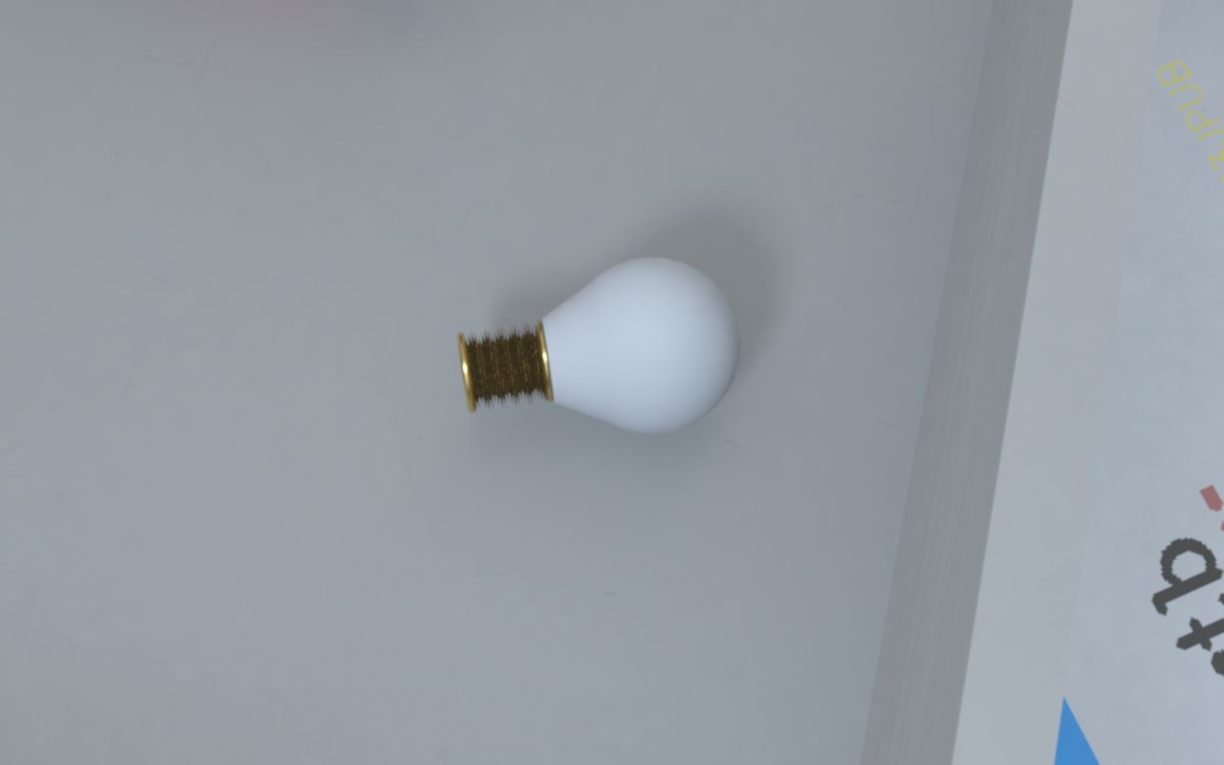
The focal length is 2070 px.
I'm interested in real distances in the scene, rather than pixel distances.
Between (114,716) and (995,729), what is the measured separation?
0.169 metres

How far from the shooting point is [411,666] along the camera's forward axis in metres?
0.334

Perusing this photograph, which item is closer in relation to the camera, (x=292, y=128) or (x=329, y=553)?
(x=329, y=553)

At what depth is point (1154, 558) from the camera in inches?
13.54

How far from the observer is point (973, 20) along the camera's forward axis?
0.377 meters

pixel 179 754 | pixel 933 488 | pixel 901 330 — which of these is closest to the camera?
pixel 933 488

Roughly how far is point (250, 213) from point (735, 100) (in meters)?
0.089

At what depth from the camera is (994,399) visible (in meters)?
0.241

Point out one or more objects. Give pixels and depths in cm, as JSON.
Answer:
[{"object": "bulb", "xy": [619, 350], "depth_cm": 32.5}]

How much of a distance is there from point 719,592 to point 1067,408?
12.2cm

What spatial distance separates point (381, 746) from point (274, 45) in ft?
0.426

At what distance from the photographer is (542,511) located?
1.127ft

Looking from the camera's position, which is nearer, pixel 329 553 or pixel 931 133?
pixel 329 553

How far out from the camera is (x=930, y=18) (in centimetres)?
37.7

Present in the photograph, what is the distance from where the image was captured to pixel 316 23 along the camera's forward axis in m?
0.377

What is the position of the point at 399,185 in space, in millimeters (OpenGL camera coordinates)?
(-38, 35, -365)

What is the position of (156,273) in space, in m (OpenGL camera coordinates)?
(-0.079, 0.019, -0.359)

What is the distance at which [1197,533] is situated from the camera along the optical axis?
1.134 ft
